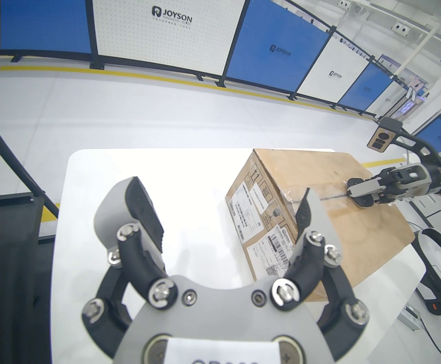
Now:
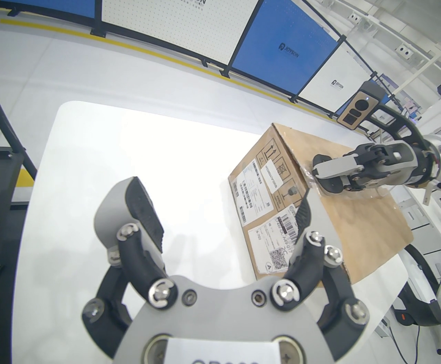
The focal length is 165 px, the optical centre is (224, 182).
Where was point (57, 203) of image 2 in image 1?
[76, 245]
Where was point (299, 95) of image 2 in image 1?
[297, 91]
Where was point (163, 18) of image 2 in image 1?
[154, 43]
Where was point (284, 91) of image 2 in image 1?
[282, 91]
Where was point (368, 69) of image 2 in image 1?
[365, 54]
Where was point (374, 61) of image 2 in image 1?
[371, 43]
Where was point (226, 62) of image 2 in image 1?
[220, 73]
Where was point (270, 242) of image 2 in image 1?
[265, 259]
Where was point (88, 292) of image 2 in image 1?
hidden
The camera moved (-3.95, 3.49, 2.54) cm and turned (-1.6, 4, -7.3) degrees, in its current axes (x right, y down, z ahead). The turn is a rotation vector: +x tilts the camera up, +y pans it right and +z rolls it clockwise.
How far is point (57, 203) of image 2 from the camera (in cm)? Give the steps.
Match in image 1: (76, 245)
Lens distortion: too large to triangulate
Estimated depth ≈ 21.7 cm
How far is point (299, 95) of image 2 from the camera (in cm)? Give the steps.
Match in image 1: (297, 91)
Lens distortion: small
With the camera's turn undone = (297, 91) rotated by (1.6, -4, 7.3) degrees = (296, 97)
Shift in x = 296 - 299 = -3 px, too small to triangulate
Estimated depth ≈ 301.9 cm
